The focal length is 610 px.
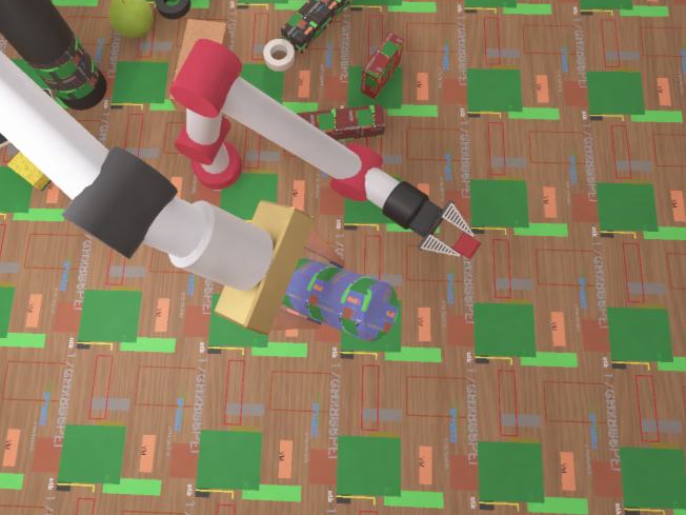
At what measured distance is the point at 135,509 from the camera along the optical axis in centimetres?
92.1

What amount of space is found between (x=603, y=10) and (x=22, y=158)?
3.538ft

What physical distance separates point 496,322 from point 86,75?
0.797 metres

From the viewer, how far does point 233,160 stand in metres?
1.016

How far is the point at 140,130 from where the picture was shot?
1065mm

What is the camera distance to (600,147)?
3.503ft

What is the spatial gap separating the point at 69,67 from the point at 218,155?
28.4 cm

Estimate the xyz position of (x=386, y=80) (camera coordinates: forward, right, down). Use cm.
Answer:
(108.3, 7.8, -31.7)

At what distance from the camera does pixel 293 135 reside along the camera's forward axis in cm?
80.7

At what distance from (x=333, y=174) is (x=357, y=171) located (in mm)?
39

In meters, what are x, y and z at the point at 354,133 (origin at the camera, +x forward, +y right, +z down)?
(1.042, 0.019, -0.214)

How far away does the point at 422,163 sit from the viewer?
1.057m

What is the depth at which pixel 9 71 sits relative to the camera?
1.589 feet

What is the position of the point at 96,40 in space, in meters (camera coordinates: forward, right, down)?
(1.106, -0.462, -0.406)

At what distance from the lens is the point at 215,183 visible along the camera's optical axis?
1010 millimetres

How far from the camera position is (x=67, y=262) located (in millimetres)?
1007

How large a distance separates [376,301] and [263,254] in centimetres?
13.4

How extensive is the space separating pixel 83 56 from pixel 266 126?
0.421m
